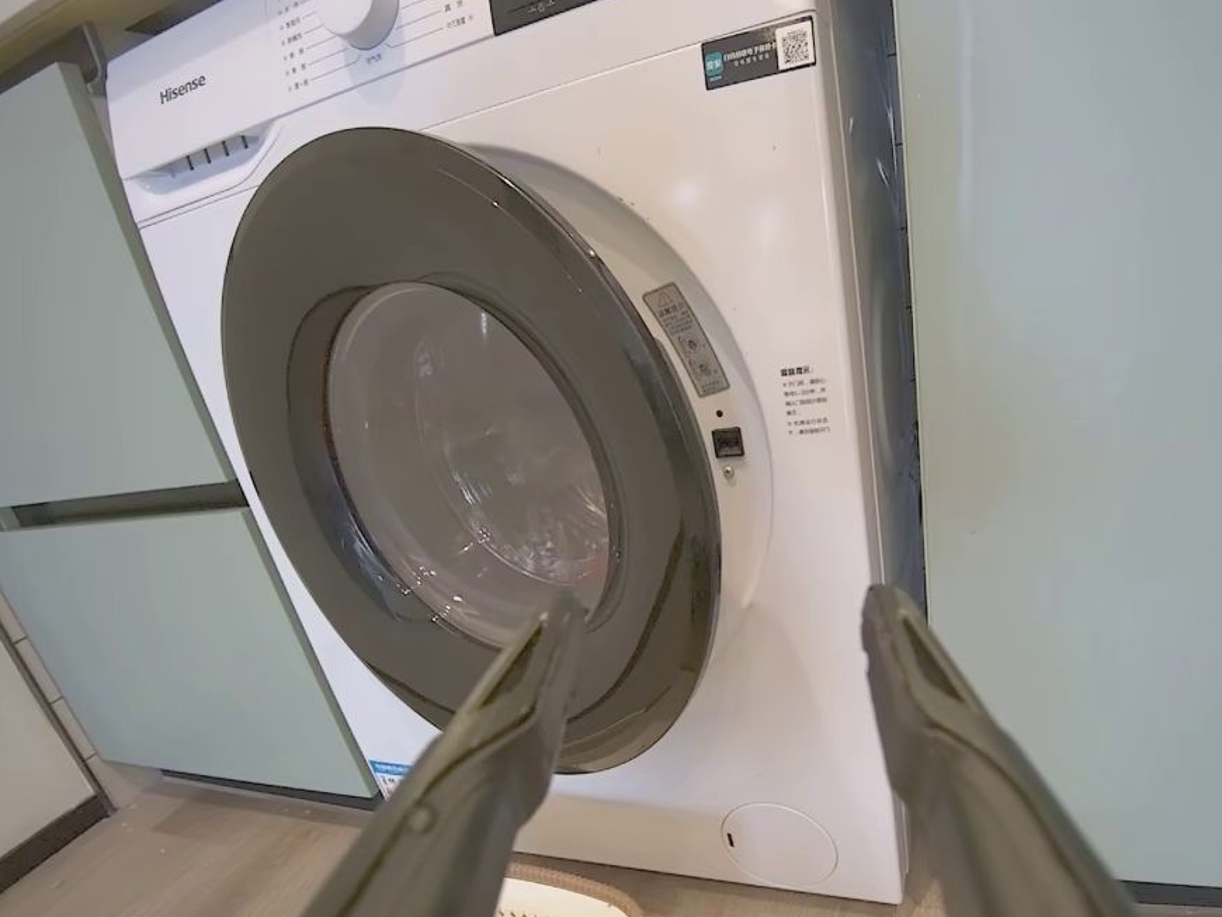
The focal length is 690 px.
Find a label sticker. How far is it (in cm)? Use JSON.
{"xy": [770, 51], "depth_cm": 39.5}
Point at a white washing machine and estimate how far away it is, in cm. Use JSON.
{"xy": [514, 208], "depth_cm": 43.3}
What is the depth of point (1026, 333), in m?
0.419
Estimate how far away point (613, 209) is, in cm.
45.7
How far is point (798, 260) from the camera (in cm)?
43.0
